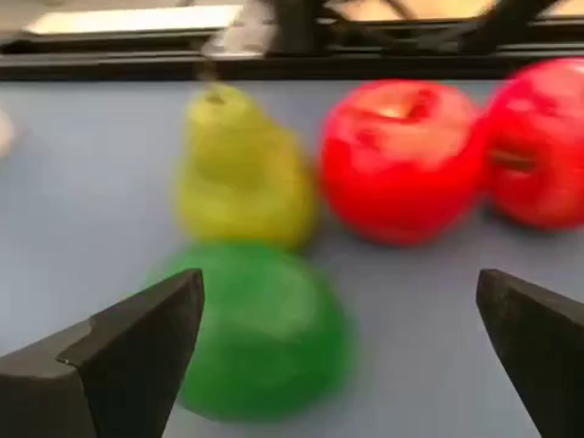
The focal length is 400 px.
Would sliding the green lime at pixel (273, 353) rightward in the image start closing the horizontal gap to the red apple at pixel (403, 158)? Format: JSON -> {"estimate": "yes"}
After swapping the positions of the pear at pixel (243, 198) and the red apple at pixel (403, 158) in an editor, which side of the pear at pixel (243, 198) is the red apple at pixel (403, 158) on, left or right? Format: JSON -> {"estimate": "left"}
